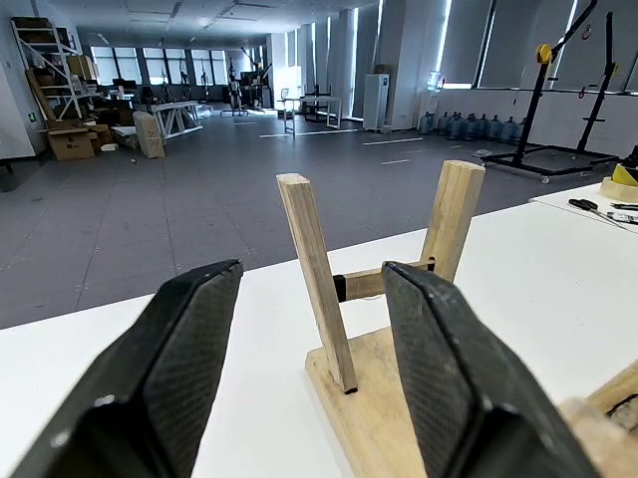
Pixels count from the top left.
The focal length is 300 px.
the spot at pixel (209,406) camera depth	76 mm
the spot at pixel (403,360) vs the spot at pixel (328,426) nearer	the spot at pixel (403,360)
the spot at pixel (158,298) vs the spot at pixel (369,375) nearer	the spot at pixel (158,298)
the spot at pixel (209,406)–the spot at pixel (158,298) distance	31 mm
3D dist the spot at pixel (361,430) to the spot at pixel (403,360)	234 mm
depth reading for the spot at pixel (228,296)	90 mm
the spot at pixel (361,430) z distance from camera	275 mm
